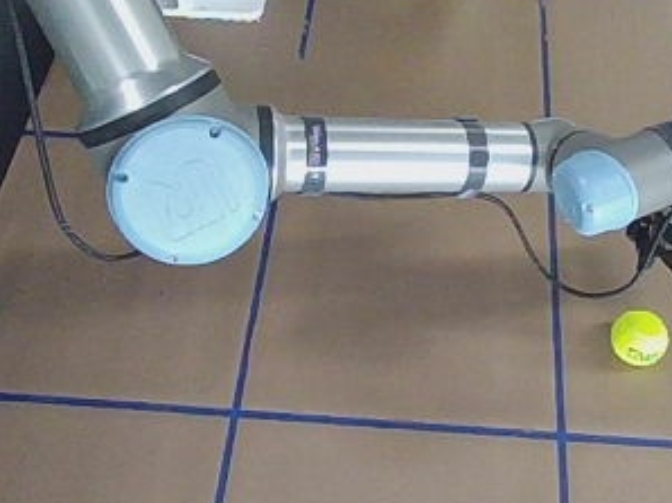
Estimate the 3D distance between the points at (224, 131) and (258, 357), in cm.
52.9
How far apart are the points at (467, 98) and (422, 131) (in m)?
0.498
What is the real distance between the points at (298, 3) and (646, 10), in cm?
59.7
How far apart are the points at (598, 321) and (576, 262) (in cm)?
8.9
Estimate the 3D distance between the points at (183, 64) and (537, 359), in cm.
63.8
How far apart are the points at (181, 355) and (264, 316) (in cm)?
11.5
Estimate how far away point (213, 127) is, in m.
0.606
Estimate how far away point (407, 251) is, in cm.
115.5
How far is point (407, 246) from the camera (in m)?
1.158
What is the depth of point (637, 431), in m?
1.010
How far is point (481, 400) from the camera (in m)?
1.031
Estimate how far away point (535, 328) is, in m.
1.088
